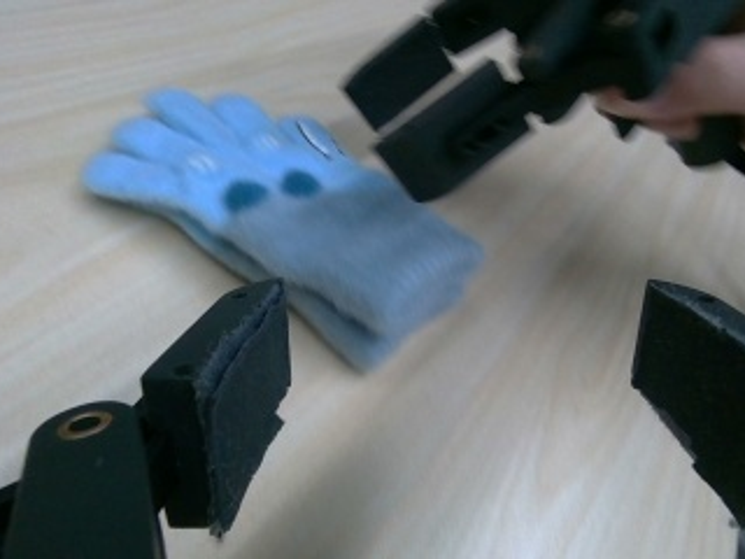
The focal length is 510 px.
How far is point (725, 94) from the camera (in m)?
0.150
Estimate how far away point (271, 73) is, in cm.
25.2
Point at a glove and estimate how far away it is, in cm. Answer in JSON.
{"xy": [310, 234], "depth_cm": 16.0}
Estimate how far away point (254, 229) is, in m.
0.157
